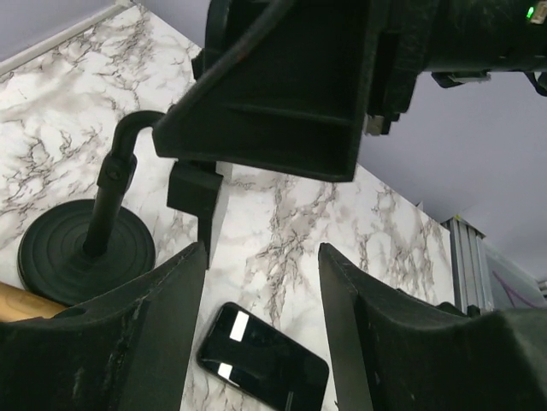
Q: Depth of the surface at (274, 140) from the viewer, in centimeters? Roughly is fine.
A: It's about 13 cm away.
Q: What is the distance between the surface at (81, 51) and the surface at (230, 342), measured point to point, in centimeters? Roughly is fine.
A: roughly 40 cm
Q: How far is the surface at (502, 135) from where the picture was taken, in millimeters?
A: Approximately 569 mm.
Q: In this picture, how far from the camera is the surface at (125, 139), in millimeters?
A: Approximately 197 mm.
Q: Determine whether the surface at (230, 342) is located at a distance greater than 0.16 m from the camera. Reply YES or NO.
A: YES
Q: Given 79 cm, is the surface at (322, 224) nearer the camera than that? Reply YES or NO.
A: YES
